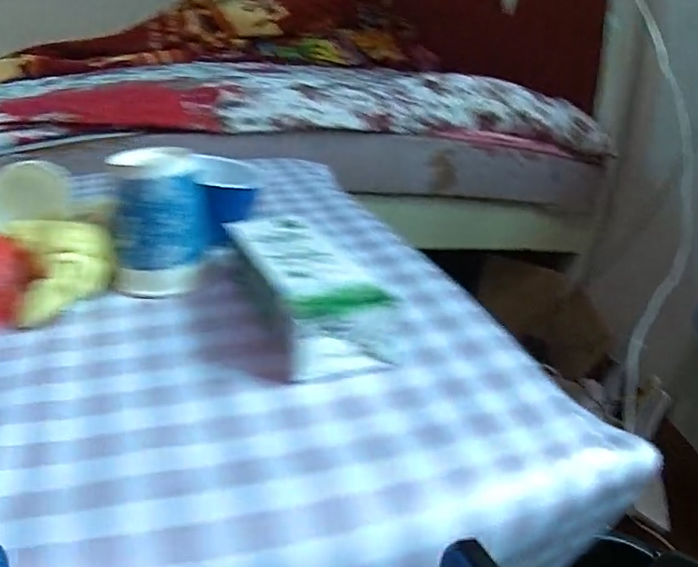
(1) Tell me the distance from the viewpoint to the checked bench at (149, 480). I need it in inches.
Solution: approx. 7.1 in
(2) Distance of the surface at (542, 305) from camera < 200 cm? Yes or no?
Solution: yes
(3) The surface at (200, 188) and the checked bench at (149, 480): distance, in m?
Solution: approx. 0.217 m
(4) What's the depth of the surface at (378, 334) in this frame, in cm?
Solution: approx. 25.5 cm
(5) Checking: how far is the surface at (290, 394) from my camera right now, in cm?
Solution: approx. 23.9 cm
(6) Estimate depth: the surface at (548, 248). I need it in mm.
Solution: approx. 1041 mm
